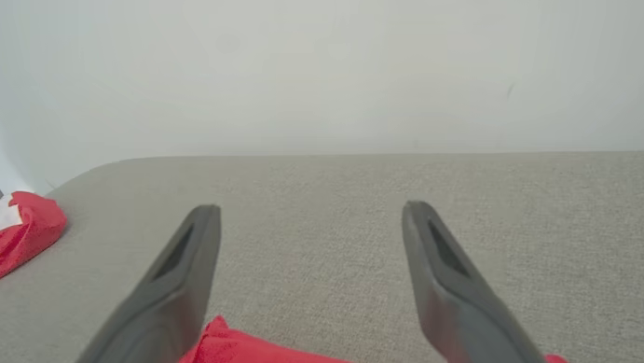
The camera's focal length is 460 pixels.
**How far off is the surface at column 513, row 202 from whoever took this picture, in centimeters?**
32.2 centimeters.

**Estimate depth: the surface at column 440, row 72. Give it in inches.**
21.5 inches.

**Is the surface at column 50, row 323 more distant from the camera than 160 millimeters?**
Yes.

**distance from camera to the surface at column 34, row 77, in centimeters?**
91.3 centimeters.

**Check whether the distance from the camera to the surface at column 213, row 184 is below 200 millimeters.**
No.

